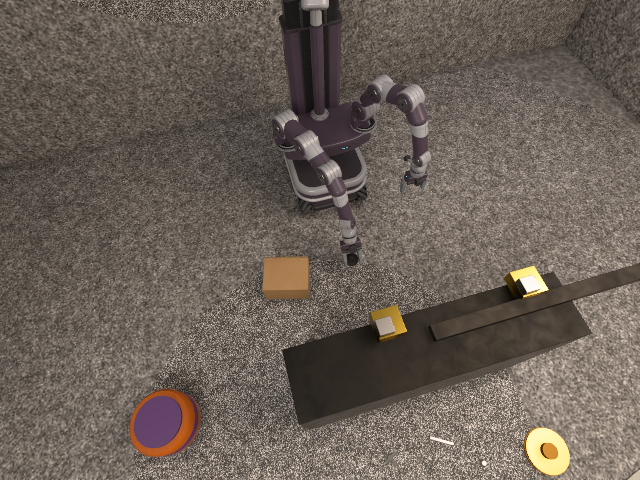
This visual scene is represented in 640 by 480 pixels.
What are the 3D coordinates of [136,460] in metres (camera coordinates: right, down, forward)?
(-0.778, 0.935, 1.582)

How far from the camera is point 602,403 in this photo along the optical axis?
1.632m

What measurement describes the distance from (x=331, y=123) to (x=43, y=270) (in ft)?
5.665

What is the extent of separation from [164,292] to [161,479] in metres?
0.833

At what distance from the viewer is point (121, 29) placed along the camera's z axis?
186.9 cm

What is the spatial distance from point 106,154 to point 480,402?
254.6cm

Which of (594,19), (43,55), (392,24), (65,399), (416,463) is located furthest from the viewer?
(594,19)

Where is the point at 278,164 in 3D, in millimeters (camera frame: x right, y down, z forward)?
(-257, -468, 2314)

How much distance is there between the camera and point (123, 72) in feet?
6.751

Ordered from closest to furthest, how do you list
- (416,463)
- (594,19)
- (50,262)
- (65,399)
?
(416,463), (65,399), (50,262), (594,19)

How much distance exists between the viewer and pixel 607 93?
2519mm

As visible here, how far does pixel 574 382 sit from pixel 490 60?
7.232 ft

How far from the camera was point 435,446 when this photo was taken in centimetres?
157.3

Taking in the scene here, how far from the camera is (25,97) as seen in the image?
202.9 cm

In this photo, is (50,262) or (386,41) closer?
(50,262)

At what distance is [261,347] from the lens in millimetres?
1789

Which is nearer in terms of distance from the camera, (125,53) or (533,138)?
(125,53)

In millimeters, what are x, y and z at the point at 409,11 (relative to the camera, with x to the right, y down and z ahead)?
(530, -1354, 2211)

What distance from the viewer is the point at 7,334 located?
6.090 feet

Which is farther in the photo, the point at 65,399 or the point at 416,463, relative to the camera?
the point at 65,399

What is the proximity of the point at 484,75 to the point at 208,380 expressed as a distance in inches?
103.68

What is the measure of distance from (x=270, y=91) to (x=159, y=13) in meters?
0.761

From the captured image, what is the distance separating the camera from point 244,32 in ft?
6.728
